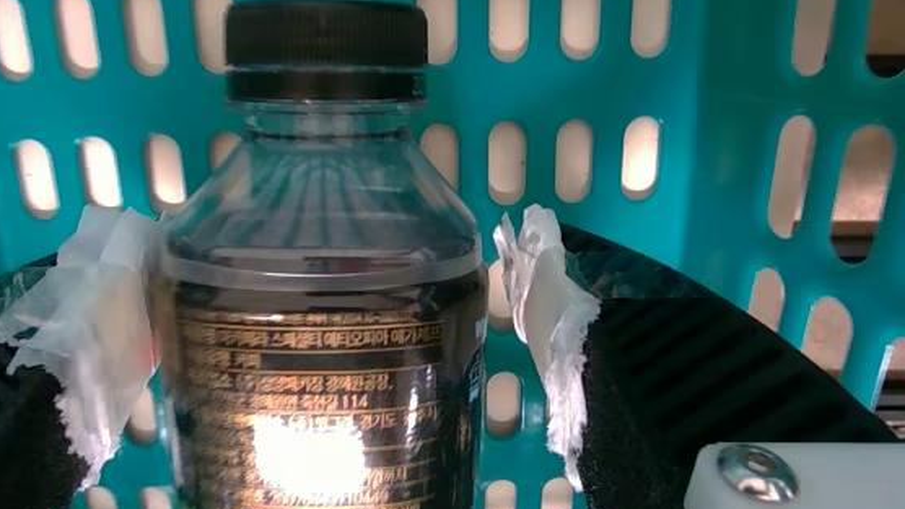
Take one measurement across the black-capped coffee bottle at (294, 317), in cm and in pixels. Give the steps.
Physical size ≈ 5.4 cm
Edge pixels: (170, 317), (484, 317)
Size in the image = 484 - 170 = 314 px
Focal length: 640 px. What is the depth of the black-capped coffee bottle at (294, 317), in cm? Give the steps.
Distance from the camera = focal length × physical size / size in the image = 640 × 5.4 / 314 = 11.0 cm
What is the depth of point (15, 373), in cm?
8.7
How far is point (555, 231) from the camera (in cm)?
11.4
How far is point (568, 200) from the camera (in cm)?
17.2
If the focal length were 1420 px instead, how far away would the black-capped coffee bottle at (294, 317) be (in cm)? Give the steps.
Distance from the camera = focal length × physical size / size in the image = 1420 × 5.4 / 314 = 24.4 cm
